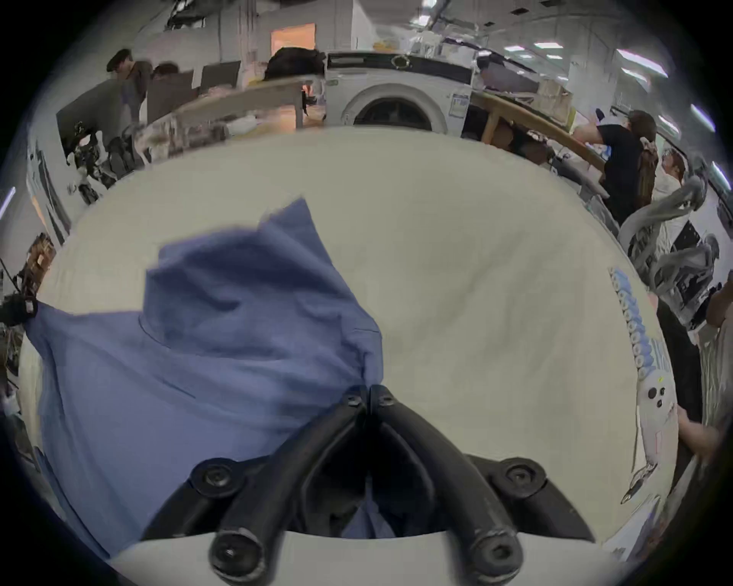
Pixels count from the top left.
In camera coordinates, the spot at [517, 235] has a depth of 23.8 cm.
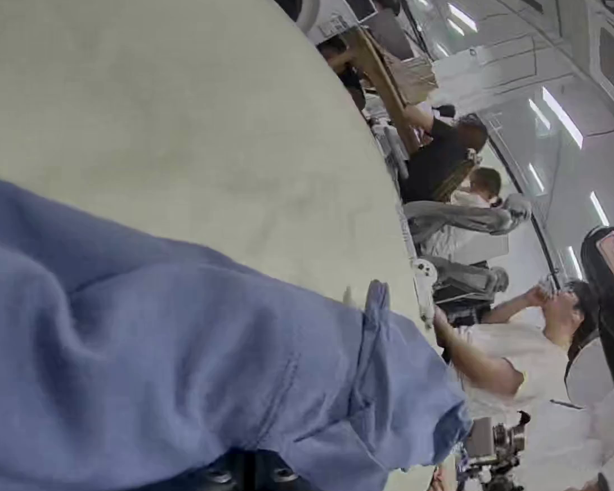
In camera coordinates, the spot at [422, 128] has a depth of 153.9 cm.
